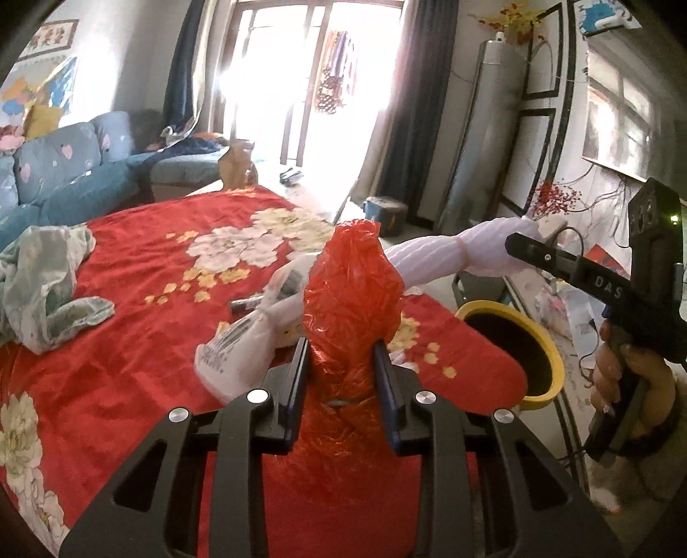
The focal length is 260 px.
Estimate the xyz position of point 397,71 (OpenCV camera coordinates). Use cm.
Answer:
(43.7, -163.4, 153.5)

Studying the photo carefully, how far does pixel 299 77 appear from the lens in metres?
1.94

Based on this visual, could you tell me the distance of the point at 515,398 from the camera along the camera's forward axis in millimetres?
245

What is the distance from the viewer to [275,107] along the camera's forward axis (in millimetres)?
2185

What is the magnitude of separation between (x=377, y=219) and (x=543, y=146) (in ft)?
4.45

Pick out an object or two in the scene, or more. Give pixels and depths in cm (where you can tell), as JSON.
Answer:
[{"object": "crumpled red plastic bag", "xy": [350, 283], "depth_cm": 11.8}, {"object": "rumpled pale green cloth", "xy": [47, 279]}, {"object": "white printed wrapper", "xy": [234, 351], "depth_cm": 18.3}]

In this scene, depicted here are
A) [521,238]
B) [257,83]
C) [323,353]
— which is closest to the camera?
[323,353]

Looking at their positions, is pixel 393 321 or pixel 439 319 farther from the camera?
pixel 439 319

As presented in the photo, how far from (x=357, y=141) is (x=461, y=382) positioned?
2.79 meters

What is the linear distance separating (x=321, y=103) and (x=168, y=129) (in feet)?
5.63

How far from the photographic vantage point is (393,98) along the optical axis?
1.67 meters

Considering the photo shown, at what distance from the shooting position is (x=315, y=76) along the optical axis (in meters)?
1.98

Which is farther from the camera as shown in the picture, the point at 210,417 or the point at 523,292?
the point at 523,292

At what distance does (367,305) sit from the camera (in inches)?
4.57

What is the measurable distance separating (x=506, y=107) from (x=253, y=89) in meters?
2.35

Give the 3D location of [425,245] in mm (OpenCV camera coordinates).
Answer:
(61, -26, 184)

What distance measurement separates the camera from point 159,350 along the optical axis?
0.22 metres

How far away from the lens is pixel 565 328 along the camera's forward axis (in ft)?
1.97
